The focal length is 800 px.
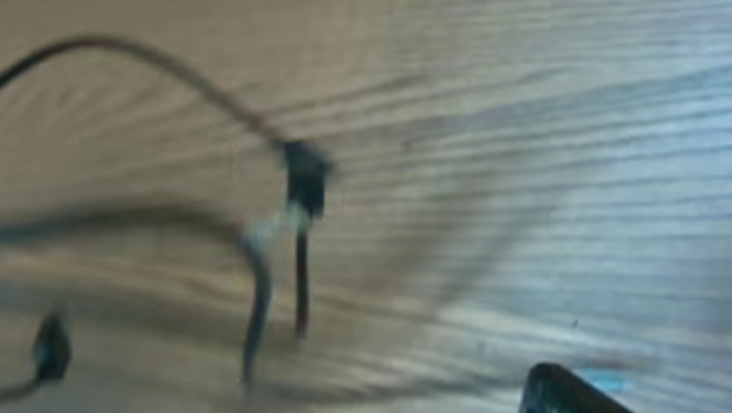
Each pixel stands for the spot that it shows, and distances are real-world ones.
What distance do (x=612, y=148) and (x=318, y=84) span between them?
0.164 meters

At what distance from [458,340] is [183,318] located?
0.180 meters

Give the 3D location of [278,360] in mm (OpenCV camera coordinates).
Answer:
(-53, 90, 483)

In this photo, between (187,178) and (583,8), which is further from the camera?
(187,178)

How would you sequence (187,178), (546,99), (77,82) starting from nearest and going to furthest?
(546,99)
(187,178)
(77,82)

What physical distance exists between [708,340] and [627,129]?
0.324 feet

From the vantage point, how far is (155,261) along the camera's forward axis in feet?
1.717

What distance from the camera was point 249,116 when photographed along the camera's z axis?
490 mm

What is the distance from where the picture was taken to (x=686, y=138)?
1.277 ft

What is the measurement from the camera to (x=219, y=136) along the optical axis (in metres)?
0.501

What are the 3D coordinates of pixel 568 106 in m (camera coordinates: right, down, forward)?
(0.097, -0.050, 0.410)

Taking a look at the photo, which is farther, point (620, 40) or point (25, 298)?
point (25, 298)

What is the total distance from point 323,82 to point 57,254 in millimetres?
246

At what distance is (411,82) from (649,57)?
0.387ft

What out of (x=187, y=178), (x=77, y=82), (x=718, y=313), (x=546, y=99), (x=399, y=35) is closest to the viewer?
(x=718, y=313)

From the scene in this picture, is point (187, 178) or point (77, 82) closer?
point (187, 178)

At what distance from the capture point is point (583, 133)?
0.408m

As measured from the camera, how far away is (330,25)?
46.6 centimetres

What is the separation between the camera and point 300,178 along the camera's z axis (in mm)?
475

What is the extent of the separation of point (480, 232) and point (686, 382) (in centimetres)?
11.1

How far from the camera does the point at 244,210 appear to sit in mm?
493

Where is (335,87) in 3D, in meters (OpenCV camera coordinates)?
(-0.019, -0.070, 0.464)

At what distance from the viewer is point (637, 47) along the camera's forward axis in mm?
396
